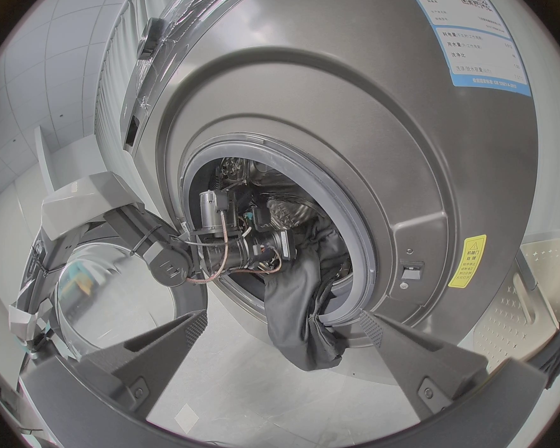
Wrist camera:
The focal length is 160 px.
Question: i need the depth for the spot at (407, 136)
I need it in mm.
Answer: 77

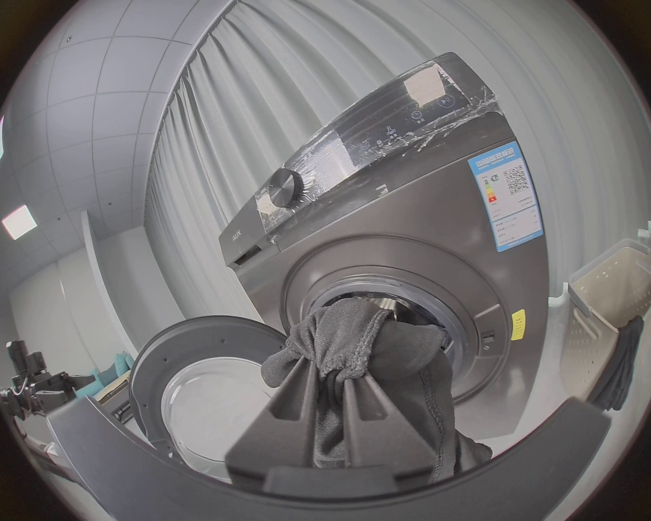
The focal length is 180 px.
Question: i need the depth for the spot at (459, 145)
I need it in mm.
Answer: 141

